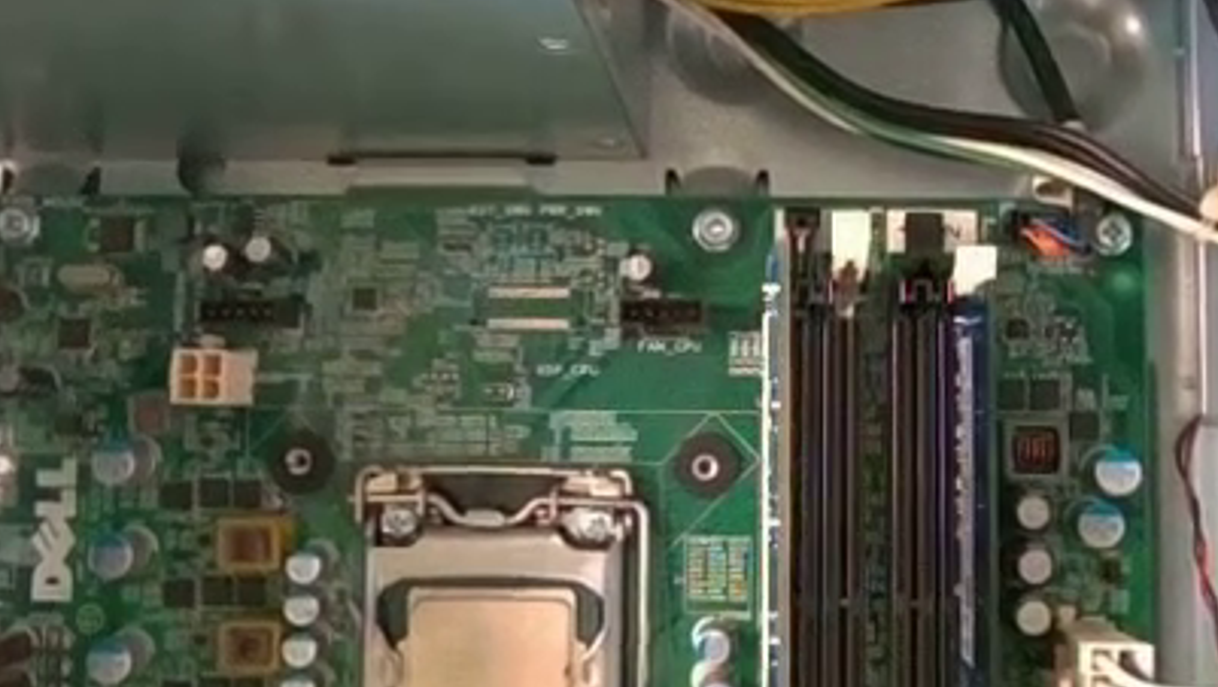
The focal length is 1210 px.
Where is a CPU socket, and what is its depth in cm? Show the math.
Location: (499, 569)
Opposite edges: (366, 665), (624, 665)
Span in pixels = 624 - 366 = 258 px
Actual span ≈ 4.6 cm
Distance = focal length * actual span / span in pixels = 1210 * 4.6 / 258 = 21.6 cm
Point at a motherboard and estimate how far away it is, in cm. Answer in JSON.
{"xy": [341, 560], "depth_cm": 21.9}
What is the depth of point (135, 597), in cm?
22.2
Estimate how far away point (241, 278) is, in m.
0.224
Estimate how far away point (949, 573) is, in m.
0.208
